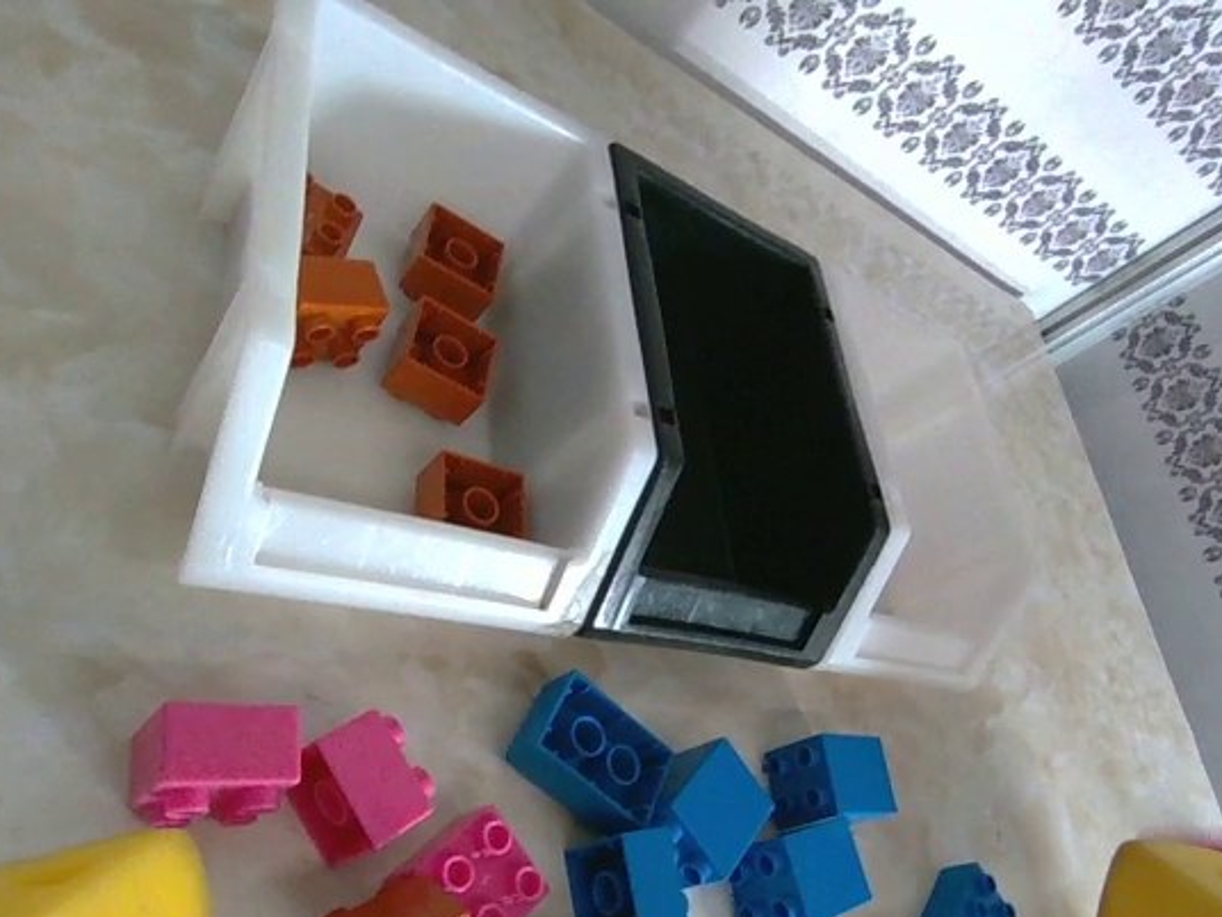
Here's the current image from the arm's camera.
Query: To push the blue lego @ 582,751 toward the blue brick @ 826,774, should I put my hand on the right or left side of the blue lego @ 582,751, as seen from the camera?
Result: left
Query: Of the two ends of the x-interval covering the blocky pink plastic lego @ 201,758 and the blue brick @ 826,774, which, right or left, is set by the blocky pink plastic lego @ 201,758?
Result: left
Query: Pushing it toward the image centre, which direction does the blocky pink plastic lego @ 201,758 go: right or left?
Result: right
